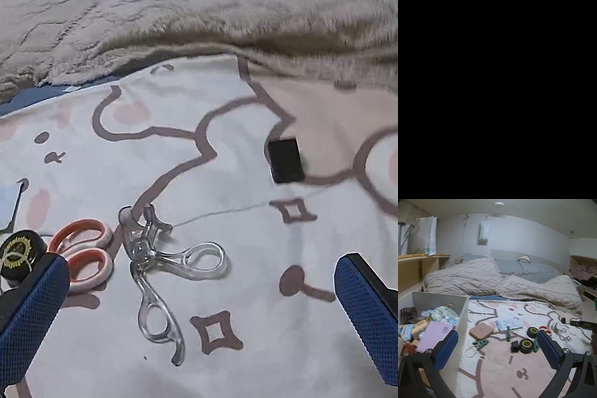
> How far is the orange-handled scissors at pixel (83, 256) from the spot at pixel (65, 110)? Reply in plain English.
That's roughly 23.7 cm.
> Compare the depth of the orange-handled scissors at pixel (83, 256) and the spot at pixel (223, 346). Which is farther? Reply in plain English.
the orange-handled scissors at pixel (83, 256)
> Looking at this photo, what's the depth of the spot at pixel (55, 268)? Reply in plain English.
9.8 cm.
> Distance of the spot at pixel (42, 205) relative to the spot at pixel (55, 268)? Reply in plain English.
My estimate is 20.6 cm.
> what depth is the spot at pixel (42, 205) at
Reply in plain English.
Approximately 27.6 cm.
